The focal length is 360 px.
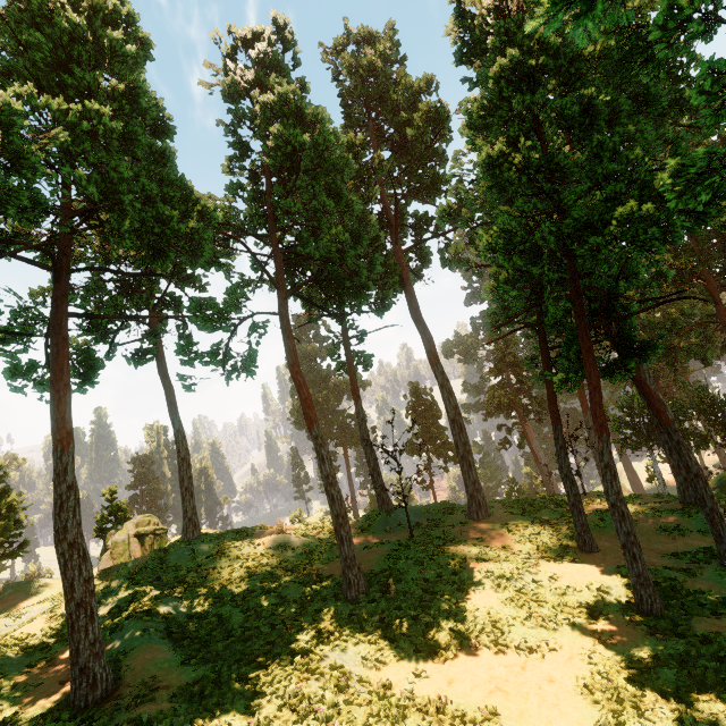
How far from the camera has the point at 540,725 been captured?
9305 mm

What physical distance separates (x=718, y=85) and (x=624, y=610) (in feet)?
51.0

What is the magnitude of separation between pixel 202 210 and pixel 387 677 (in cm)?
1789

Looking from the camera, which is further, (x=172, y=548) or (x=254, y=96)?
(x=172, y=548)

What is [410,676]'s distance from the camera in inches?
452

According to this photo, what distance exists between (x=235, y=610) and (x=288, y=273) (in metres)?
17.1

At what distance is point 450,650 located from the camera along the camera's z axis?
12.4 meters

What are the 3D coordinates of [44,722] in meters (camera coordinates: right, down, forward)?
(-9.02, 10.18, 10.29)

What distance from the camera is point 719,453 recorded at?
49562 millimetres

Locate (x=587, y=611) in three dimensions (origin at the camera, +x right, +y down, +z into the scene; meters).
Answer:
(8.12, 9.02, 13.15)

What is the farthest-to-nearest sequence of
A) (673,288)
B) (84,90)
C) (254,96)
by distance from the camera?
1. (673,288)
2. (254,96)
3. (84,90)

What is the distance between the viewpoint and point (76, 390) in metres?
16.3

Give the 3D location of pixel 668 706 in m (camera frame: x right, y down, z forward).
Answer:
(7.67, 8.61, 9.11)

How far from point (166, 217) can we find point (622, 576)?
2269 cm

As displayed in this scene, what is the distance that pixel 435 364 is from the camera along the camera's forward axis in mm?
25469

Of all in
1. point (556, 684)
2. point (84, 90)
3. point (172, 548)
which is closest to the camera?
point (556, 684)

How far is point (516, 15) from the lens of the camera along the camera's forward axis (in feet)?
41.7

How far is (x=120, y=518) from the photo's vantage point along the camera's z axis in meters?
29.3

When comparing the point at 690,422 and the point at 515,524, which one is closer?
the point at 515,524

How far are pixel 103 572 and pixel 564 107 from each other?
4058cm

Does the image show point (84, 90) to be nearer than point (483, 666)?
No

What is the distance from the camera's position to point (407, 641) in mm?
12938

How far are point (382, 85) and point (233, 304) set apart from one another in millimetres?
24367
